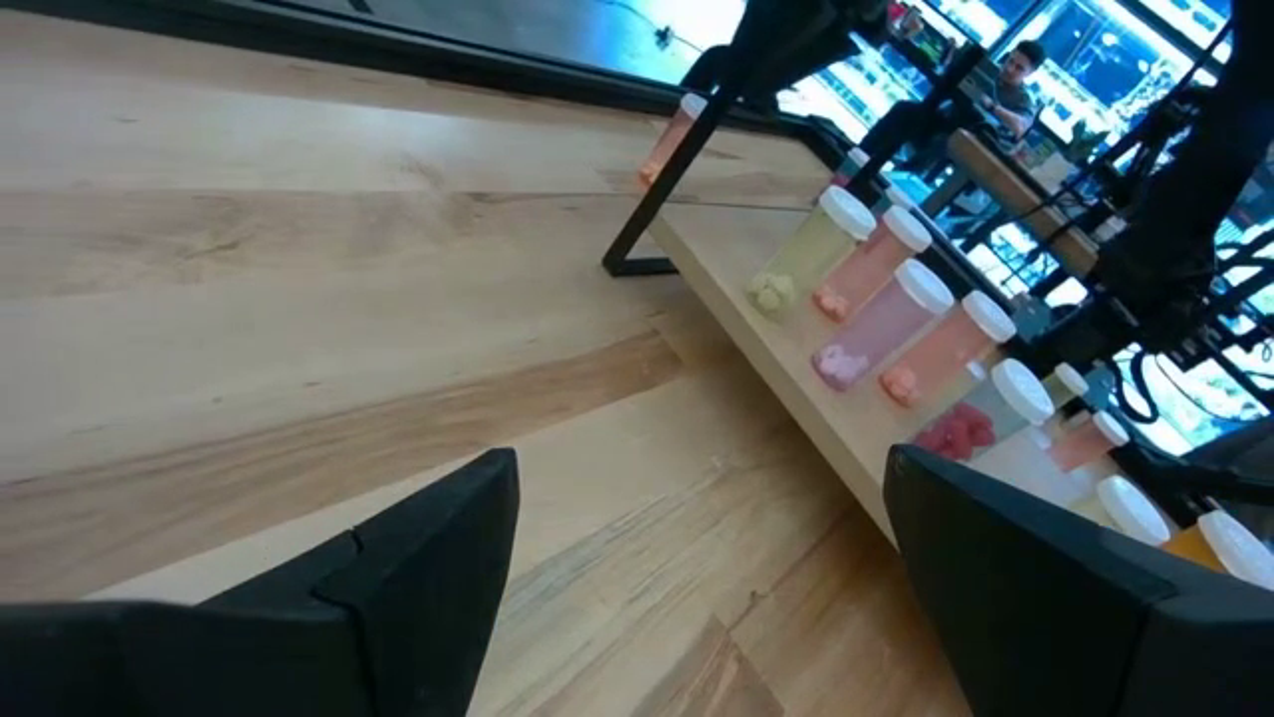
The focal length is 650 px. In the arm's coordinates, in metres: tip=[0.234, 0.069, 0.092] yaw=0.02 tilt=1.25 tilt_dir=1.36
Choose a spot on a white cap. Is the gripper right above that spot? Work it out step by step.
White cap: at (1020, 387)
Where the gripper would land: (458, 685)
Offset right in the picture ≈ 0.159 m
Offset up in the picture ≈ 0.107 m
Picture right, in the arm's axes = (cos(yaw), sin(yaw)) = (cos(0.02), sin(0.02)) = (1.000, 0.020)
Picture up, in the arm's axes = (-sin(yaw), cos(yaw)) = (-0.020, 1.000)
Move = offset right × picture right + offset up × picture up = 0.159 × (1.000, 0.020) + 0.107 × (-0.020, 1.000) = (0.157, 0.110) m
New position = tip + move = (0.234, 0.069) + (0.157, 0.110) = (0.391, 0.179) m
Length of the move = √(0.157² + 0.110²) = 0.192 m
Lined up (within 0.02 m)? 0.192 ≥ 0.02, so no
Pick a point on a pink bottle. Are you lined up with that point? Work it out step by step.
Pink bottle: at (912, 299)
Where the gripper would land: (458, 685)
Offset right in the picture ≈ 0.124 m
Offset up in the picture ≈ 0.145 m
Picture right, in the arm's axes = (cos(yaw), sin(yaw)) = (cos(0.02), sin(0.02)) = (1.000, 0.020)
Picture up, in the arm's axes = (-sin(yaw), cos(yaw)) = (-0.020, 1.000)
Move = offset right × picture right + offset up × picture up = 0.124 × (1.000, 0.020) + 0.145 × (-0.020, 1.000) = (0.121, 0.147) m
New position = tip + move = (0.234, 0.069) + (0.121, 0.147) = (0.355, 0.216) m
Length of the move = √(0.121² + 0.147²) = 0.190 m
Lined up (within 0.02 m)? 0.190 ≥ 0.02, so no
